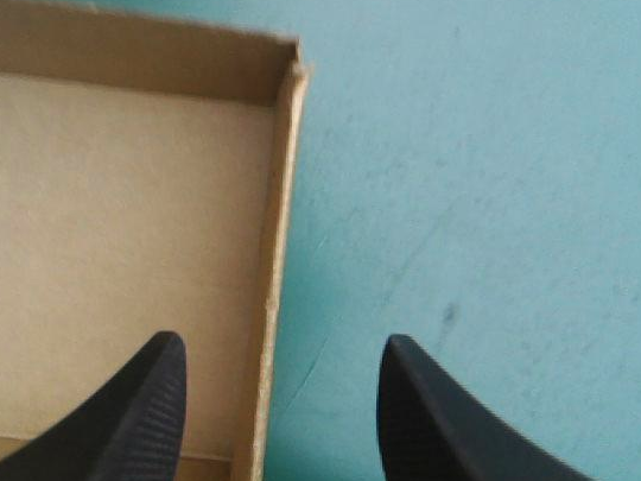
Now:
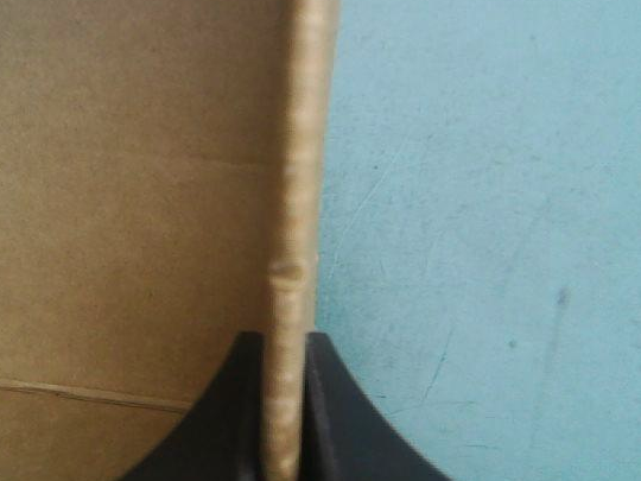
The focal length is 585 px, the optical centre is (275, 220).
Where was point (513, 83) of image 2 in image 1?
[423, 74]
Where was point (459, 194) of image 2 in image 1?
[351, 196]
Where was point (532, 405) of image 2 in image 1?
hidden
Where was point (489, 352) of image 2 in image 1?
[365, 367]
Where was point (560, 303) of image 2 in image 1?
[447, 320]
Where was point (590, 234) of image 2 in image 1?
[489, 248]
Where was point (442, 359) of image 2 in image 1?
[314, 372]
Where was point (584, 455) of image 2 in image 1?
out of view
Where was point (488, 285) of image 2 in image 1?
[372, 297]
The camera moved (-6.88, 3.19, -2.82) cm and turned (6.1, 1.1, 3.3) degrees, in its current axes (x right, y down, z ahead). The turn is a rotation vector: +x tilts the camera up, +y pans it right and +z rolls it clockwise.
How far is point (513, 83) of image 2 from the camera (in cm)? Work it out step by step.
Match in image 1: (423, 74)
Lens distortion: small
Corrected for the turn = (423, 74) rotated by (-6.1, -1.1, -3.3) degrees = (401, 131)
Shift in x = 401 - 513 = -112 px
Pixels from centre = 401 - 275 = 126 px
Depth = (focal length · move right - pixels from centre · move ahead) / shift = (585 · (-6.88) - 126 · (-2.82)) / (-112) = (-4024.8 - (-355.32)) / (-112) = -3669.48 / (-112) = 32.8 cm
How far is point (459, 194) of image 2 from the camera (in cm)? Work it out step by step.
Match in image 1: (351, 196)
Lens distortion: small
Corrected for the turn = (351, 196) rotated by (-6.1, -1.1, -3.3) degrees = (340, 254)
Shift in x = 340 - 459 = -119 px
Pixels from centre = 340 - 275 = 65 px
Depth = (focal length · move right - pixels from centre · move ahead) / shift = (585 · (-6.88) - 65 · (-2.82)) / (-119) = (-4024.8 - (-183.3)) / (-119) = -3841.5 / (-119) = 32.3 cm
